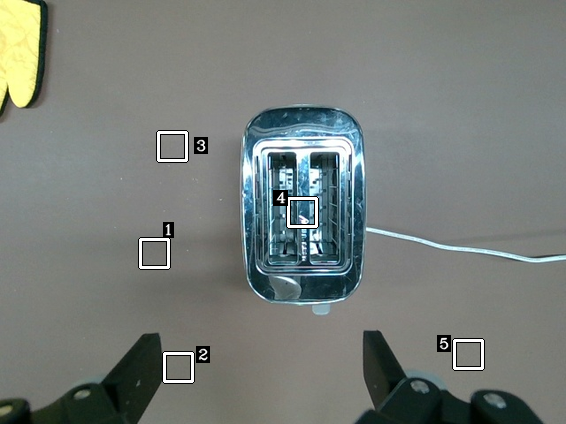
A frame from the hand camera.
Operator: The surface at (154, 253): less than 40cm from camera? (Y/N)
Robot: N
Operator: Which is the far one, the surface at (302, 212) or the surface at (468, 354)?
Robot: the surface at (468, 354)
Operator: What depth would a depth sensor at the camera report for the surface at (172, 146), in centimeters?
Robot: roughly 59.7cm
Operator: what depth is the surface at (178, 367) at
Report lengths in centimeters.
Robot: roughly 63.2cm
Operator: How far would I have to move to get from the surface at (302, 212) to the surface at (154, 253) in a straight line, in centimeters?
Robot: roughly 32.7cm
